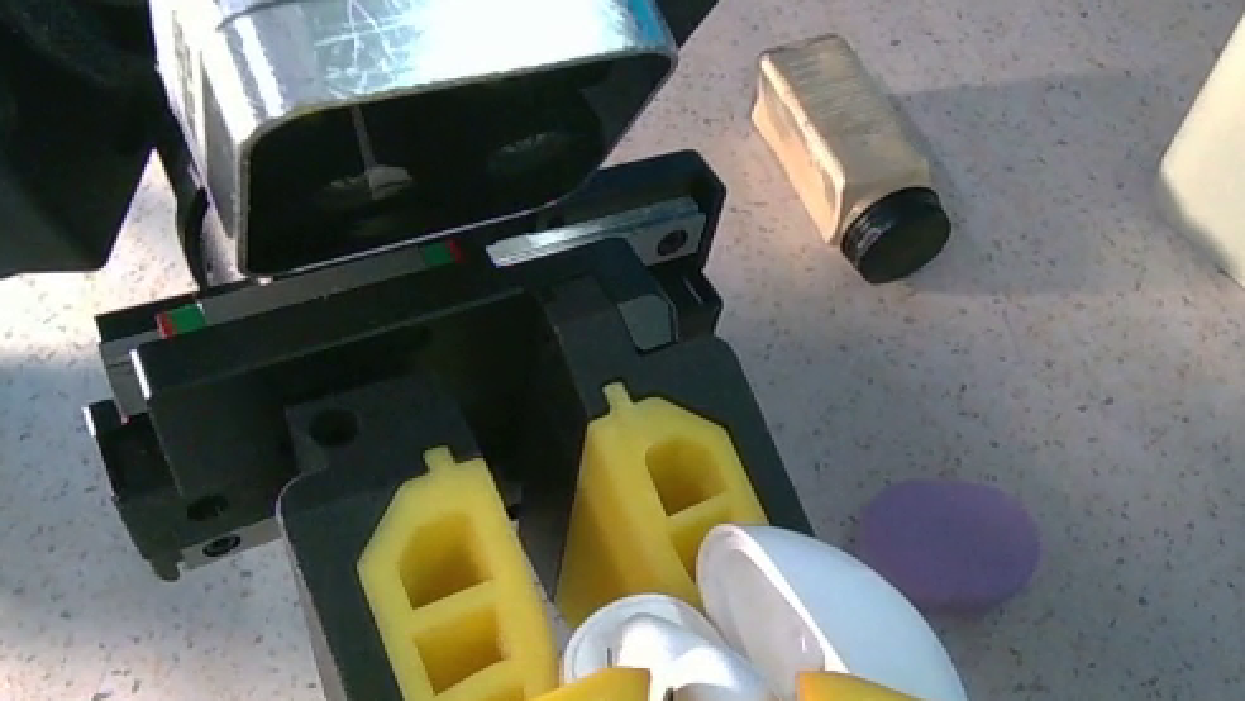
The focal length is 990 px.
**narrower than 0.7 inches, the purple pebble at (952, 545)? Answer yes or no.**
no

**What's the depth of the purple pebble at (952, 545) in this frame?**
~13 inches

